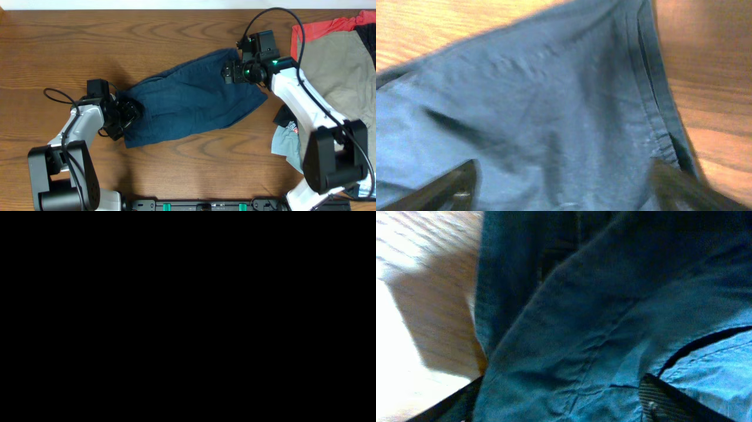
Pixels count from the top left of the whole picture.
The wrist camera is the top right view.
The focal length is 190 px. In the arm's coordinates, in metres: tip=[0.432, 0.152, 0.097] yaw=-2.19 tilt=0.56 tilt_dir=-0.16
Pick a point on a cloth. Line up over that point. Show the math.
Cloth: pixel (551, 117)
Where the gripper would land: (590, 145)
Gap right in the picture ≈ -0.042 m
Gap up in the picture ≈ 0.029 m
Picture right, in the arm's axes = (cos(yaw), sin(yaw)) = (cos(-2.19), sin(-2.19)) = (-0.580, -0.814)
Picture up, in the arm's axes = (-sin(yaw), cos(yaw)) = (0.814, -0.580)
Move = gap right × picture right + gap up × picture up = -0.042 × (-0.580, -0.814) + 0.029 × (0.814, -0.580) = (0.048, 0.017) m
Goal = tip + move = (0.432, 0.152) + (0.048, 0.017) = (0.480, 0.169) m
Length of the move = √(0.048² + 0.017²) = 0.051 m
Lined up before the move (within 0.02 m)? 0.051 ≥ 0.02, so no
